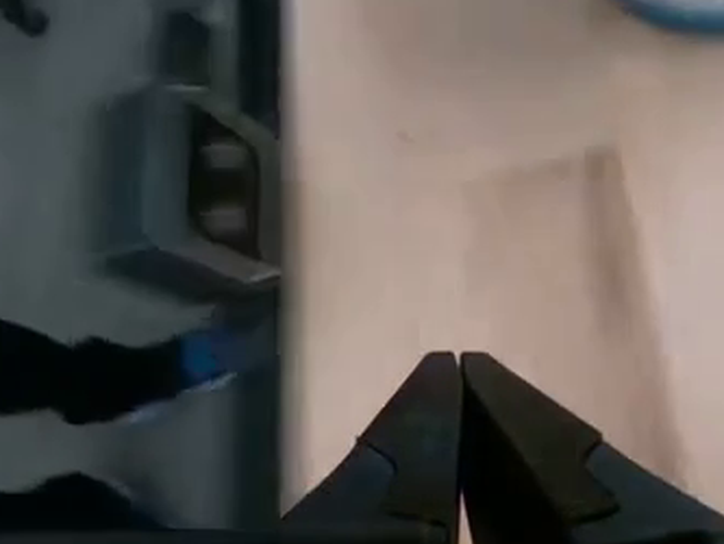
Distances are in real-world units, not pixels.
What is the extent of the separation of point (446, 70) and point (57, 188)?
4.797 ft

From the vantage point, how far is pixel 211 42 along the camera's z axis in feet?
0.711

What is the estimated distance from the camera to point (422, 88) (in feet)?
0.672

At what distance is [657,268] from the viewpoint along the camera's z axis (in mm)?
163

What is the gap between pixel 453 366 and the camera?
9.8 centimetres

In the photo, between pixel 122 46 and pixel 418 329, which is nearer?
pixel 418 329

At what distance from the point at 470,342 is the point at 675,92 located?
0.082 meters

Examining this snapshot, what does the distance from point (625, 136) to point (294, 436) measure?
116mm

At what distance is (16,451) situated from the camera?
127.8 cm

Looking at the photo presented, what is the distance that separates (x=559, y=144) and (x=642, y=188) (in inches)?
0.97

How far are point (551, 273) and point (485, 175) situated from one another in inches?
1.31

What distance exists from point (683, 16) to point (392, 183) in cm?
8.6

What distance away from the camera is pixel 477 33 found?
0.202 meters

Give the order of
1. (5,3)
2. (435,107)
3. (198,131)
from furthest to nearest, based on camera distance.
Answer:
(5,3) > (435,107) > (198,131)

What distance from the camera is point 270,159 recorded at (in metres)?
0.202

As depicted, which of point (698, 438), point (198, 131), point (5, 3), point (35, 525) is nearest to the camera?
point (698, 438)

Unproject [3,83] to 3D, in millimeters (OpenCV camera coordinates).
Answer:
(-839, -442, 1683)

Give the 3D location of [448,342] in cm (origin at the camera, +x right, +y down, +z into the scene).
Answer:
(2.2, 1.8, 17.9)

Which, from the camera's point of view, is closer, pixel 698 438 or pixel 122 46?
pixel 698 438

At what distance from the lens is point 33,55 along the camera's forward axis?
1667 millimetres

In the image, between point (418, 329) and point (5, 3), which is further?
point (5, 3)

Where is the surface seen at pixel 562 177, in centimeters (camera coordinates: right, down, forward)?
(5.2, -2.4, 17.9)

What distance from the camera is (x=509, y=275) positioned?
0.582 ft
